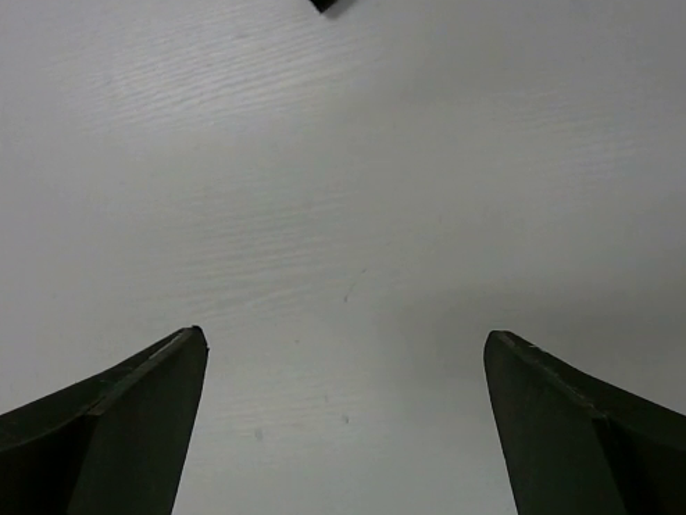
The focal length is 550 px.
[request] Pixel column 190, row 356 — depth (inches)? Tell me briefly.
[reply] Seen from the camera, pixel column 190, row 356 lies at a depth of 5 in.
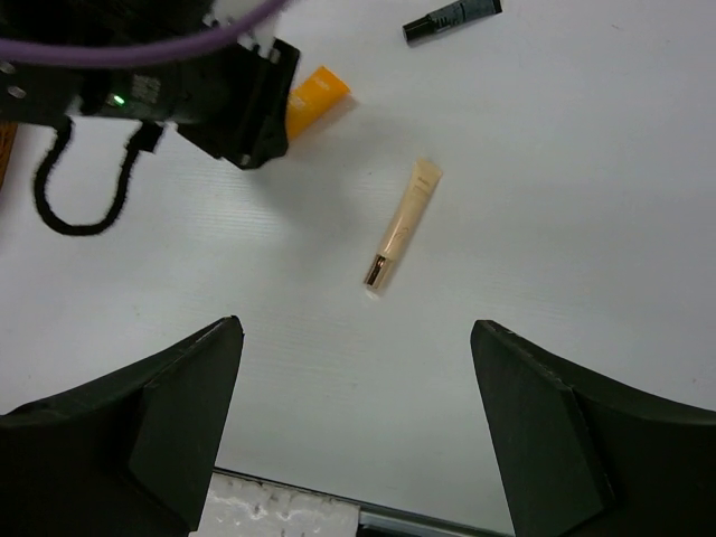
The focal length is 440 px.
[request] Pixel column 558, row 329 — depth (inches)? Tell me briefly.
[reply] Seen from the camera, pixel column 558, row 329 lies at a depth of 14 in.
